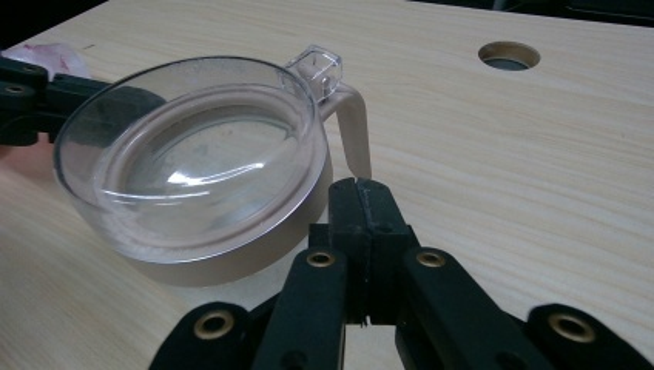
**Question:** Which has the lower depth value, the surface at (404,68) or the surface at (508,113)?
**Answer:** the surface at (508,113)

**Question:** Please tell me the depth of the surface at (259,150) as seen from the camera. Roughly is fine.
**Answer:** 10 centimeters

**Question:** Find the distance between the surface at (111,42) and the camera. Roughly is fine.
**Answer:** 40 centimeters

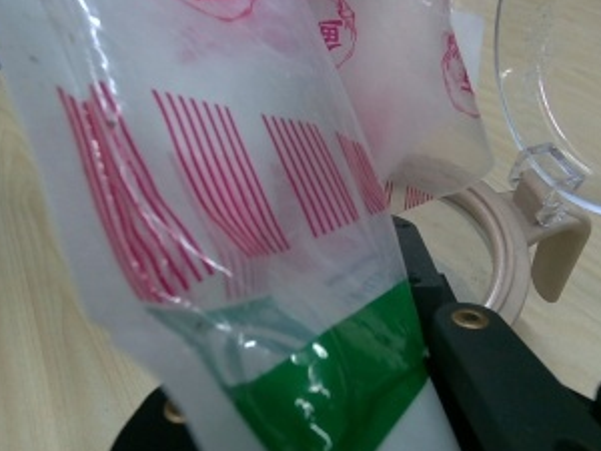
**Question:** Which has the lower depth value, the surface at (513,169) or the surface at (575,71)?
**Answer:** the surface at (513,169)

**Question:** Please tell me the depth of the surface at (485,225) as seen from the camera. Roughly is fine.
**Answer:** 13 centimeters

**Question:** Find the distance between the surface at (531,87) and the camera. Roughly is fine.
**Answer:** 12 centimeters

